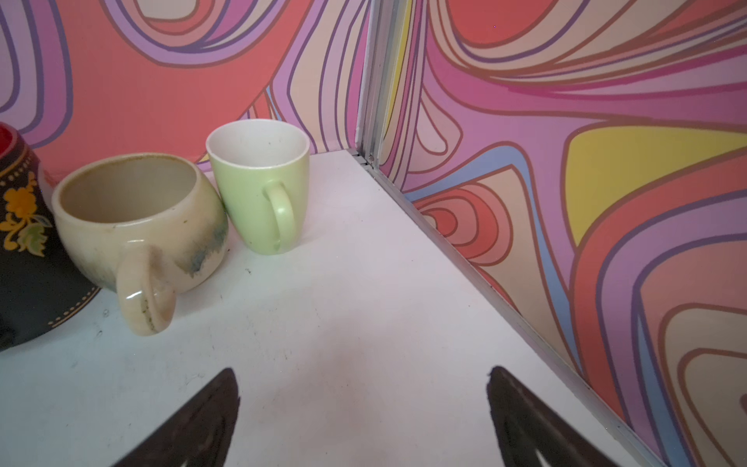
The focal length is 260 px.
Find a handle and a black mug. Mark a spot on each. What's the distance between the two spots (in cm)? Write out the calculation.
Handle: at (146, 294), depth: about 15.0 cm
Black mug: at (53, 299), depth: about 18.4 cm
Difference in the image plane: about 9.5 cm
Depth difference = 18.4 - 15.0 = 3.4 cm
Distance = sqrt(difference in the image plane^2 + depth difference^2) = sqrt(9.5^2 + 3.4^2) = 10.1 cm
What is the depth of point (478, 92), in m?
0.29
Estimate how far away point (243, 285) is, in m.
0.24
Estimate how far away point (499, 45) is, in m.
0.26
